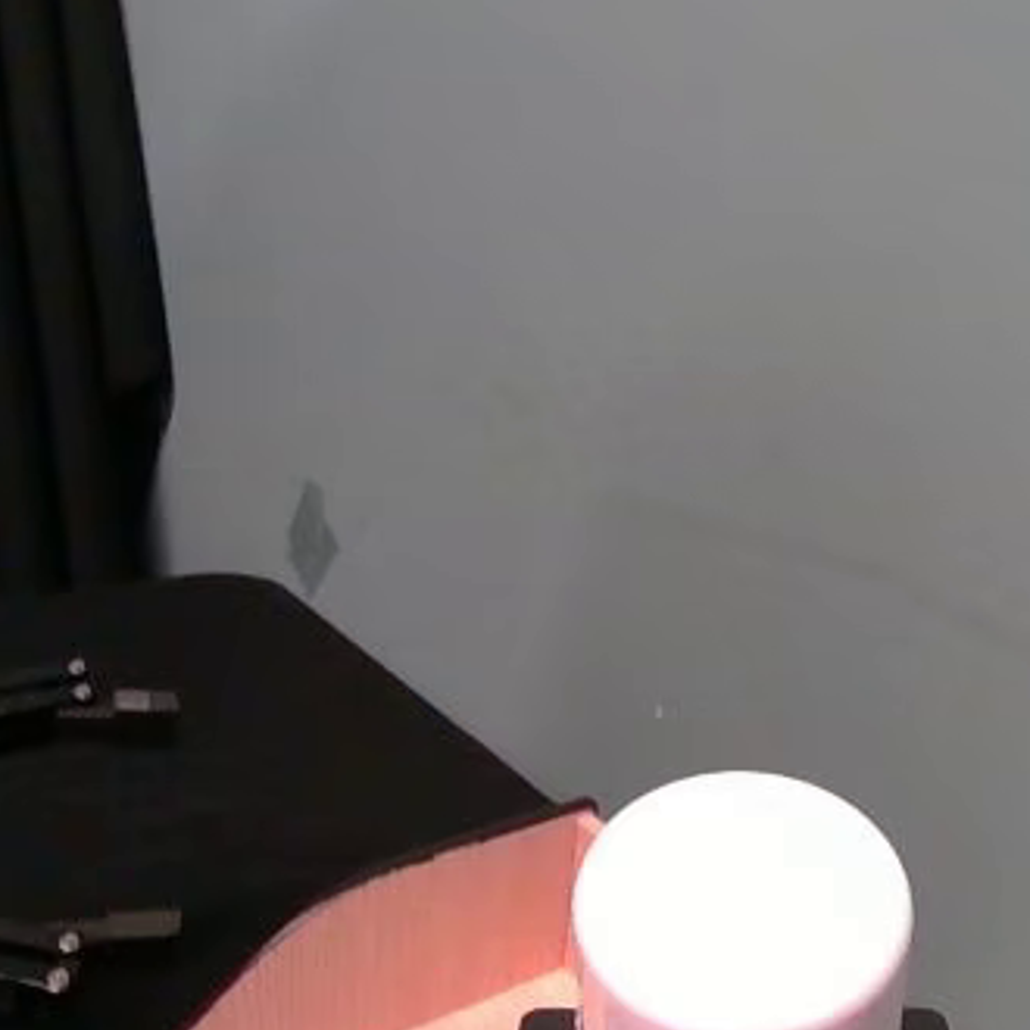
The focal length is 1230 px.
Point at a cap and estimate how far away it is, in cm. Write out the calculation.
Position in the image: (741, 903)
Endpoints: (582, 969), (903, 969)
Size in pixels = 903 - 582 = 321 px
Real size ~ 3.1 cm
Depth = focal length * real size / size in pixels = 1230 * 3.1 / 321 = 11.9 cm
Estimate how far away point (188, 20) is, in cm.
75.4
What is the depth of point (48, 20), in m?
0.800
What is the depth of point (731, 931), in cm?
11.9
